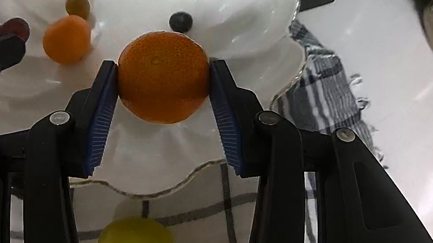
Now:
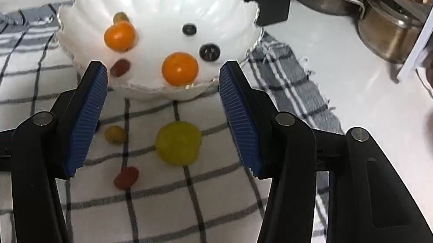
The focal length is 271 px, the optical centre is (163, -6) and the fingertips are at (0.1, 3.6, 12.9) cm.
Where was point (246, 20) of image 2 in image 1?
[274, 14]
